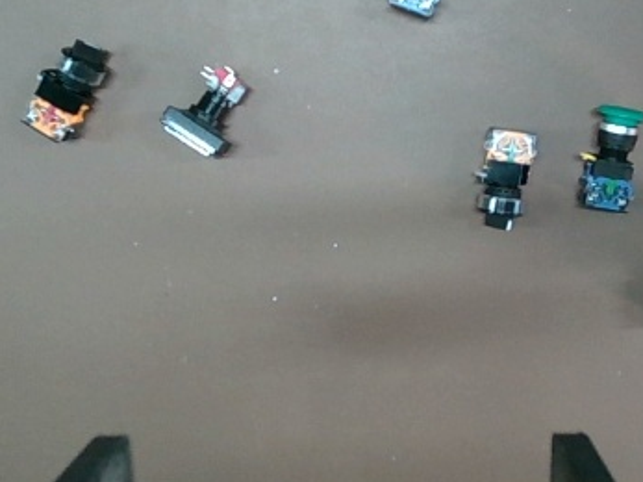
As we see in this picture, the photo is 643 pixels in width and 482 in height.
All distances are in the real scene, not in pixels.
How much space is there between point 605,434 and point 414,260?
0.721ft

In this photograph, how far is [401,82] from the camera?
55.0 cm

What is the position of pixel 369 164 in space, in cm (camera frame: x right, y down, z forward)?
(3.9, -6.1, 56.6)

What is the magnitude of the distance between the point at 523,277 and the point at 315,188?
182 mm

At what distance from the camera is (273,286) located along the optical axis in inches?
23.51

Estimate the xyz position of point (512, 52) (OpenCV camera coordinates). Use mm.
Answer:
(147, -145, 535)

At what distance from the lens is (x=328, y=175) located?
0.572m

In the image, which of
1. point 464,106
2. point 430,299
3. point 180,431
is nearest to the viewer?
point 464,106

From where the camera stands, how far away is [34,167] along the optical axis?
23.57 inches

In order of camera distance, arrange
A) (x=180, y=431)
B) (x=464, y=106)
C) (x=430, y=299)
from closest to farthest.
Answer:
(x=464, y=106), (x=430, y=299), (x=180, y=431)

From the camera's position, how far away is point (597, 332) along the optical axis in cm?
57.4

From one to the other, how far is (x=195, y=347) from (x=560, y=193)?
0.325 meters

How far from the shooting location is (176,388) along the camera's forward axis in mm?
626

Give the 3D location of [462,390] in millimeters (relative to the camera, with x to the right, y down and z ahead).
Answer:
(118, 124, 598)

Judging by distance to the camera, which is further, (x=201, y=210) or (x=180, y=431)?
(x=180, y=431)

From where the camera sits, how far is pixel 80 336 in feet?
2.054

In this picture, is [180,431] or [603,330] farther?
[180,431]

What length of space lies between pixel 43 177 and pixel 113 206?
0.062 meters

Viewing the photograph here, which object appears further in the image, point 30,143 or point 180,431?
point 180,431

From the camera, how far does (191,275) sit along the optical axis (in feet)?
1.979

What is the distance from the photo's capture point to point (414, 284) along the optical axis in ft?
1.913

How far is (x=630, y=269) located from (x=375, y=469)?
10.72 inches

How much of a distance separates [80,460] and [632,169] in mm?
480
